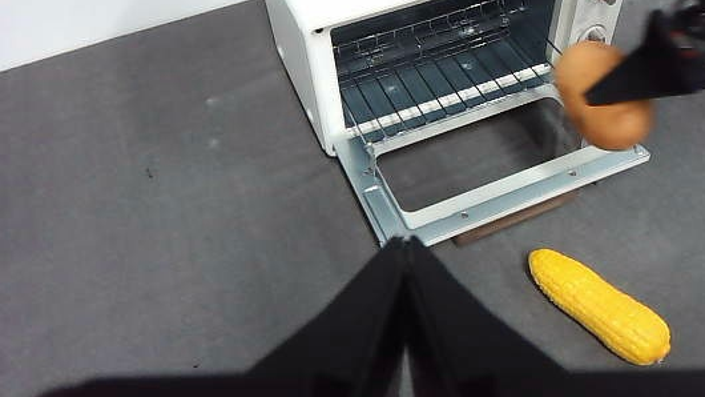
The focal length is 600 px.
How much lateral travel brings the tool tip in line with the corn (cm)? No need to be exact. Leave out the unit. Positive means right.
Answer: +18
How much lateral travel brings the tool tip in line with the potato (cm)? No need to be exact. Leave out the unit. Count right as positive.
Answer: +17
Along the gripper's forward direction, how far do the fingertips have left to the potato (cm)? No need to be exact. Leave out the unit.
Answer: 35
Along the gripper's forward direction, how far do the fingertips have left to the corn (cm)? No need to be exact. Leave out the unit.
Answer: 31
